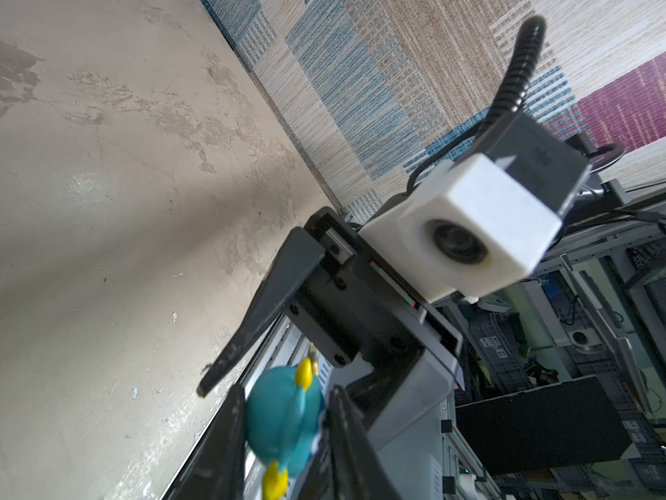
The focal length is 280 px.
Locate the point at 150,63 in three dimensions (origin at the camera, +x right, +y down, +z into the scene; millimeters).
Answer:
(-307, -294, 424)

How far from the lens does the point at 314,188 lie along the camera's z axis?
710 mm

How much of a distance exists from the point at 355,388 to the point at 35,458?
0.835ft

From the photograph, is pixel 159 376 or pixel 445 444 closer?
pixel 159 376

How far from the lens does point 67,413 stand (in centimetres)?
21.3

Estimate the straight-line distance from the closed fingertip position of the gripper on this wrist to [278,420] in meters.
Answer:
0.015

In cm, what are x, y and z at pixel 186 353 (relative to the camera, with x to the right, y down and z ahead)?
(-17.4, 11.3, 31.1)

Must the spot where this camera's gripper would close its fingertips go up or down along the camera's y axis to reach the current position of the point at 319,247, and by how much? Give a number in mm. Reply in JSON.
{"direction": "up", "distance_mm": 49}

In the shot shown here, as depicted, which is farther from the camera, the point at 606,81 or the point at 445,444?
the point at 445,444

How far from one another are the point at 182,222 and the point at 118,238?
0.286 feet

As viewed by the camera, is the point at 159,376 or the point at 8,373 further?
the point at 159,376

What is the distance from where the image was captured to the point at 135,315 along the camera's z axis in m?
0.280

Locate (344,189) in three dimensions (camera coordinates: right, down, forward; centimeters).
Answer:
(2.6, -16.2, 79.8)

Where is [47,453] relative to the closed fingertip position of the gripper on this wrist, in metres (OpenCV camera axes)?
(-0.212, 0.103, 0.102)

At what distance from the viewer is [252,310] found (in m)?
0.120

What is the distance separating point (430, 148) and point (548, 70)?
227 mm

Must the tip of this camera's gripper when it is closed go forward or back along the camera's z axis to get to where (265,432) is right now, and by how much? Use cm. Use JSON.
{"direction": "back", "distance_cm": 2.4}

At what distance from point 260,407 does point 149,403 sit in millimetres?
266

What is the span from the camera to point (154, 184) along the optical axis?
35.2cm

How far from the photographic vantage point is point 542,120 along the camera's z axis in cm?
61.1

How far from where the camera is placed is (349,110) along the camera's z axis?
697 mm

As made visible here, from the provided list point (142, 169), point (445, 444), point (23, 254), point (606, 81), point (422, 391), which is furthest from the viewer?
point (445, 444)

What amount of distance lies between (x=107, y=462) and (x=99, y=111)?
1.227ft

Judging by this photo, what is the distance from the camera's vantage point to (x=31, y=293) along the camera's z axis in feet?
0.713

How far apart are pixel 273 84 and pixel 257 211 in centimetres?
40.8

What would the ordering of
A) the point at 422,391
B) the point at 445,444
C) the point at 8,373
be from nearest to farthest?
the point at 422,391
the point at 8,373
the point at 445,444

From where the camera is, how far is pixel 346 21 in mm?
614
